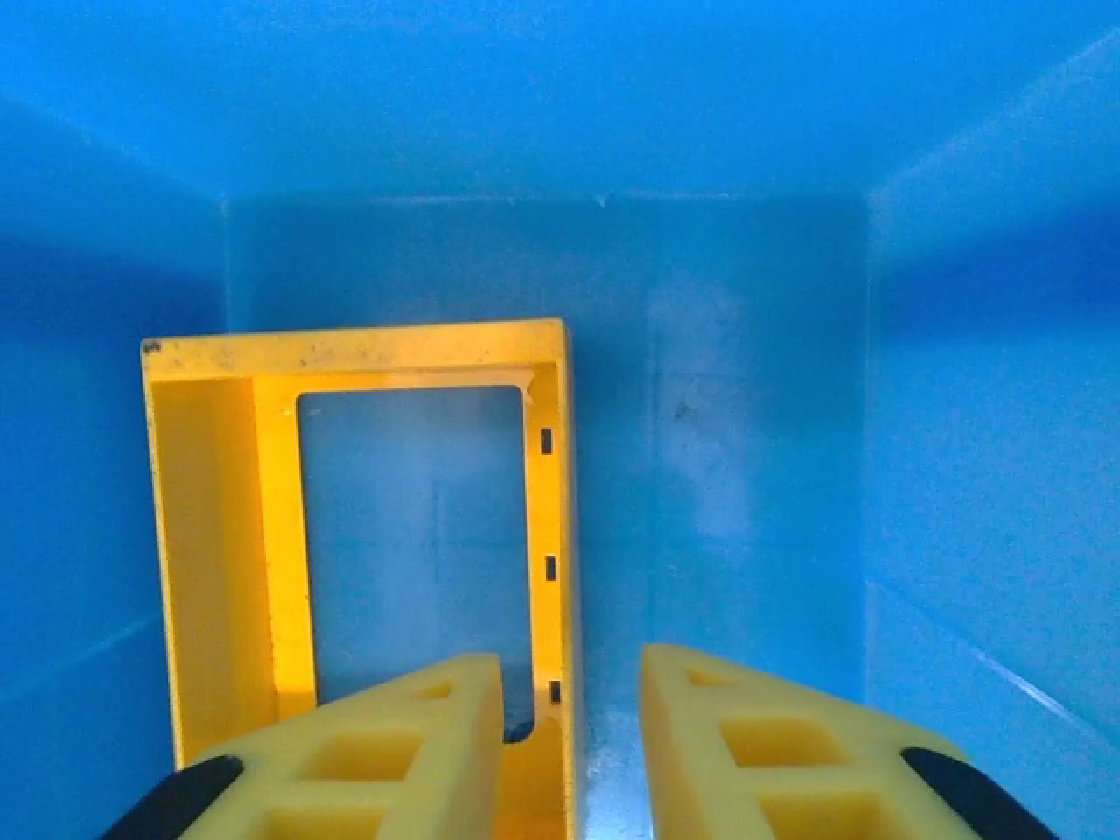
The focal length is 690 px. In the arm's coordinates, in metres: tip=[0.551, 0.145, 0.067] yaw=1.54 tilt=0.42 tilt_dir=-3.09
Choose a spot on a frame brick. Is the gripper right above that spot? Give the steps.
Frame brick: at (217, 525)
Going straight down, the gripper lands at: (576, 597)
Gap right in the image ~ -0.063 m
Gap up in the image ~ 0.017 m
Image right, in the arm's axes = (cos(yaw), sin(yaw)) = (cos(1.54), sin(1.54)) = (0.031, 1.000)
Image up, in the arm's axes = (-sin(yaw), cos(yaw)) = (-1.000, 0.031)
Move = gap right * image right + gap up * image up = -0.063 * (0.031, 1.000) + 0.017 * (-1.000, 0.031) = (-0.019, -0.062) m
Goal = tip + move = (0.551, 0.145) + (-0.019, -0.062) = (0.532, 0.083) m
Length of the move = sqrt((-0.019)**2 + (-0.062)**2) = 0.065 m
Lined up (within 0.02 m)? 0.065 >= 0.02, so no
